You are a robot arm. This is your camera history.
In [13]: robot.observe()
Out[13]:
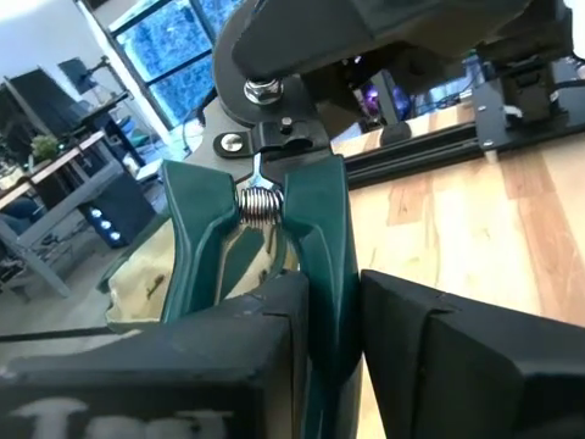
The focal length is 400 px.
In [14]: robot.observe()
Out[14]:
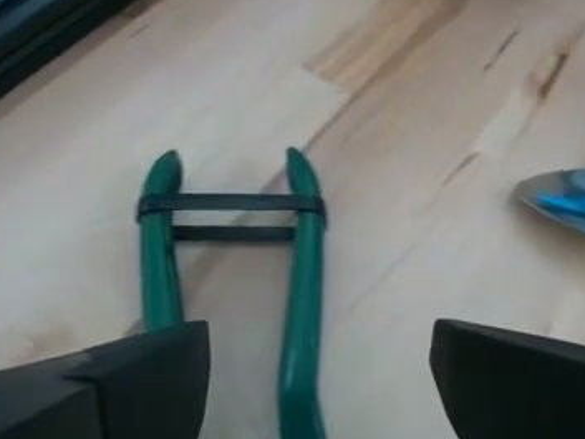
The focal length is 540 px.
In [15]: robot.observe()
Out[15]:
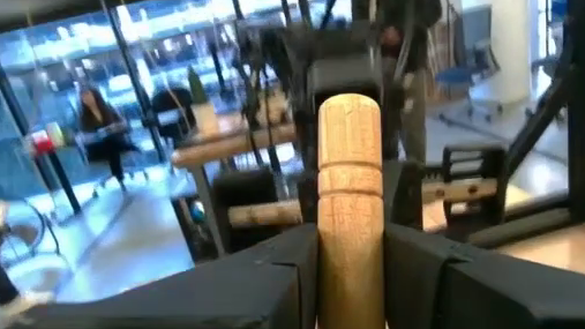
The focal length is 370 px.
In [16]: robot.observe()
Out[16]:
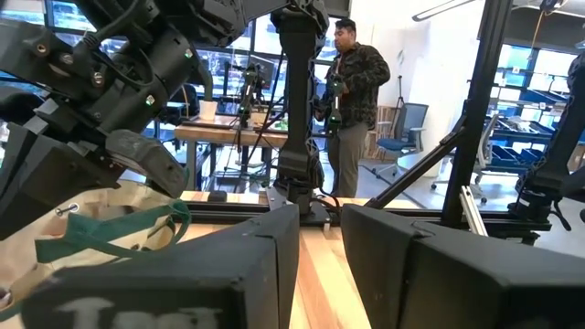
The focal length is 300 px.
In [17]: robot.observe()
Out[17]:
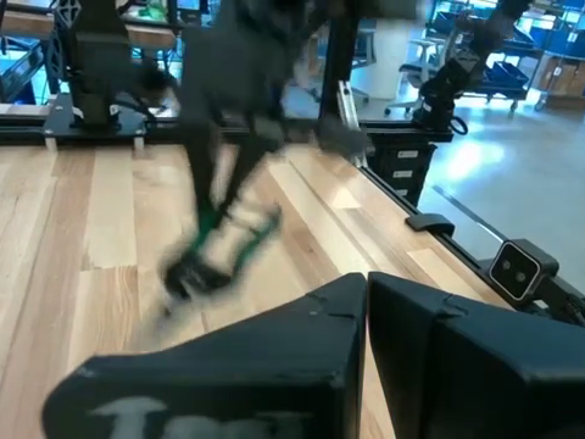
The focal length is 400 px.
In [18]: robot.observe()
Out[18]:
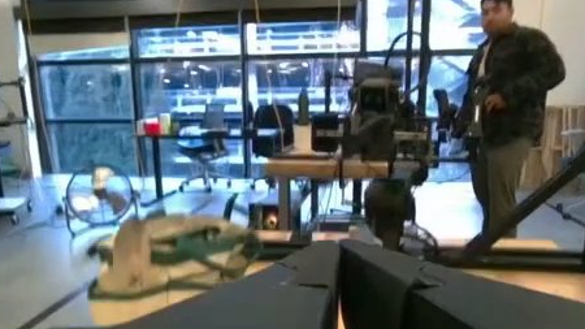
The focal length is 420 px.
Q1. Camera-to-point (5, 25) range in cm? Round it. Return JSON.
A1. {"estimate_cm": 480}

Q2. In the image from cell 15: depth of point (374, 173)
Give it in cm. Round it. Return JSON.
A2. {"estimate_cm": 10}

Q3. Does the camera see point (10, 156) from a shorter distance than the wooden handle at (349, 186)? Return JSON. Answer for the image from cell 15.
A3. {"estimate": false}

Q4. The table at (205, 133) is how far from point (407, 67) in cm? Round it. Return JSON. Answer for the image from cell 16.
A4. {"estimate_cm": 384}

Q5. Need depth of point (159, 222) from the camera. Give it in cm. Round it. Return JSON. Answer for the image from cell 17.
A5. {"estimate_cm": 42}

